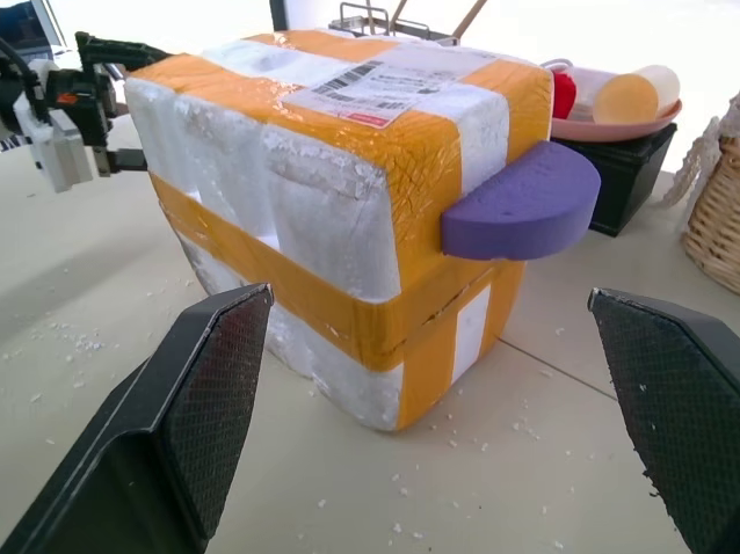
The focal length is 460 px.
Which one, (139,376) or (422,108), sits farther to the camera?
(422,108)

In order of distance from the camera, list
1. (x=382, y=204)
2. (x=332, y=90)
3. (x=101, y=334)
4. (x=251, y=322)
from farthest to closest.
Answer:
(x=101, y=334) → (x=332, y=90) → (x=382, y=204) → (x=251, y=322)

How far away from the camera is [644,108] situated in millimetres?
442

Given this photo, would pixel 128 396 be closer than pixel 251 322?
Yes

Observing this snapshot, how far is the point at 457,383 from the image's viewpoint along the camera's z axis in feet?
1.09

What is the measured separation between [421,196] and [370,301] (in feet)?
0.17

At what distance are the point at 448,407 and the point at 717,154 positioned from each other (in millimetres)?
315

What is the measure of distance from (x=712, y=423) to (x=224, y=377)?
0.242 feet

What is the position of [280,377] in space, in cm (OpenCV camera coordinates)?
(-6.6, 7.4, 33.9)

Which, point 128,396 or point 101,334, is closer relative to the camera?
point 128,396

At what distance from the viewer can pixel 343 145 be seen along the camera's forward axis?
17.4 cm

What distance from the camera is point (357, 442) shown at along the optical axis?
0.975 ft

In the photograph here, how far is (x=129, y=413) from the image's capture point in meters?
0.06

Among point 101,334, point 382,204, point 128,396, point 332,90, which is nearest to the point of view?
point 128,396

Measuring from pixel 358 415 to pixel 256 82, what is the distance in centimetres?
20.7

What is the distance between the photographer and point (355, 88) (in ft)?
0.73

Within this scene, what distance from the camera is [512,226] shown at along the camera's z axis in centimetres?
19.7

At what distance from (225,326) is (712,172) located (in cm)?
44.9

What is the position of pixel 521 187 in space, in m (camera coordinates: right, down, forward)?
(0.072, -0.043, 0.218)

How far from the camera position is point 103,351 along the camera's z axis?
37.1 centimetres

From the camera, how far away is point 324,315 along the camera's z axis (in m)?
0.24

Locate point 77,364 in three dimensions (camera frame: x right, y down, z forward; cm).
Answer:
(-23.5, 7.0, 36.2)

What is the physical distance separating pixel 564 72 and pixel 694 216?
21.9cm
